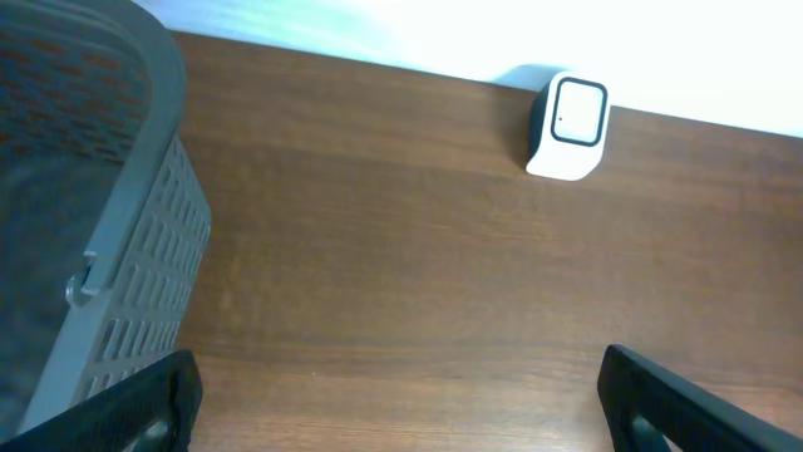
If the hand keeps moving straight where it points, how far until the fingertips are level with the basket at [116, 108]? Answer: 29.3 cm
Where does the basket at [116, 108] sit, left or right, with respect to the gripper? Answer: left
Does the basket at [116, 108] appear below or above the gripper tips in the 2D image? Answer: above
